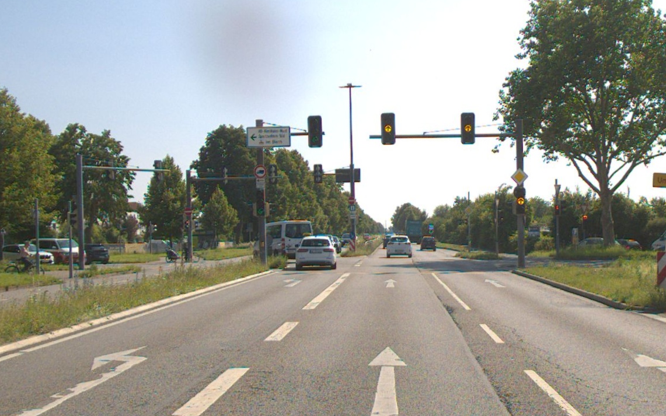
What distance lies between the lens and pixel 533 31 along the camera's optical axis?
5760 cm

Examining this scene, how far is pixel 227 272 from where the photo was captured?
33124mm

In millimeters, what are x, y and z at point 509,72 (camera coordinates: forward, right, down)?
(56497, 10643, -7824)

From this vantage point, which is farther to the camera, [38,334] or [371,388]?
[38,334]

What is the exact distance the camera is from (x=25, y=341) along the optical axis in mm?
13764

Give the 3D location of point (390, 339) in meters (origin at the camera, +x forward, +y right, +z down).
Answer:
(14.30, 0.88, 1.91)

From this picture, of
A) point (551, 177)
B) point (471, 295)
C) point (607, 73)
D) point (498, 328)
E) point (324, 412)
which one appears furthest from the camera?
point (607, 73)

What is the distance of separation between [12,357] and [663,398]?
8020mm

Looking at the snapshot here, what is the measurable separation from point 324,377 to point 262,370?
920 mm

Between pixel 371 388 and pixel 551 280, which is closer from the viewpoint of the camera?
pixel 371 388

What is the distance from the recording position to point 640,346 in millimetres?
13123

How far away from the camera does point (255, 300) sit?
22.8m

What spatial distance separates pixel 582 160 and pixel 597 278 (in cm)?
3063

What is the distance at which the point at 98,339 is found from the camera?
1468 centimetres

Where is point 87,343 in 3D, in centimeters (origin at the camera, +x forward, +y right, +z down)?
(1417, -358, 190)

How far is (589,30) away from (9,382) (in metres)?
47.3

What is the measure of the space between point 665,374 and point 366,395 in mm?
3699

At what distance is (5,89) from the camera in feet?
187

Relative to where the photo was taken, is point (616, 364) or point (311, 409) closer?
point (311, 409)

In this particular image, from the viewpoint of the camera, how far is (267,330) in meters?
15.8

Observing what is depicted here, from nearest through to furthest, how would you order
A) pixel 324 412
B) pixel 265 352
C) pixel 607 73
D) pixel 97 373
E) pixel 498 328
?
pixel 324 412 → pixel 97 373 → pixel 265 352 → pixel 498 328 → pixel 607 73

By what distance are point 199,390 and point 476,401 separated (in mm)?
2825

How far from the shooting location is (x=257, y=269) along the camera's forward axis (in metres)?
37.2
